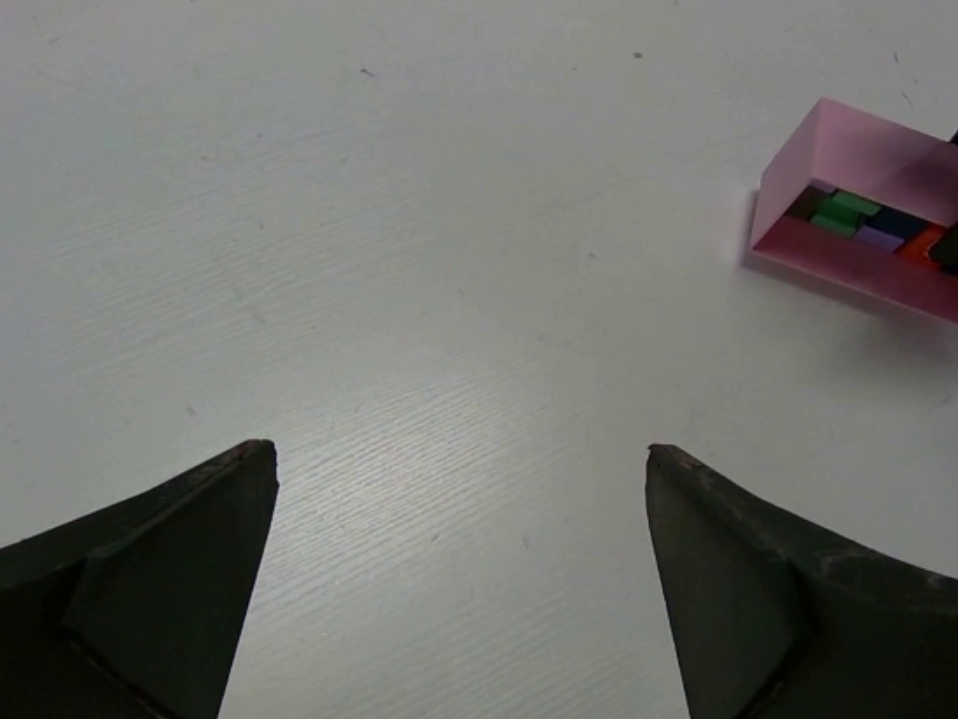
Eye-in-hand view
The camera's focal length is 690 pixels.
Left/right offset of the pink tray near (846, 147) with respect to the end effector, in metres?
0.218 metres to the right

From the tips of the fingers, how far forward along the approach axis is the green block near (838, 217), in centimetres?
27.1 centimetres

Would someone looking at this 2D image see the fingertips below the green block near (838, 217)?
yes

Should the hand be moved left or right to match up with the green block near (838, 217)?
right

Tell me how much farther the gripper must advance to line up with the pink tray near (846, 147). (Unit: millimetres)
278 millimetres

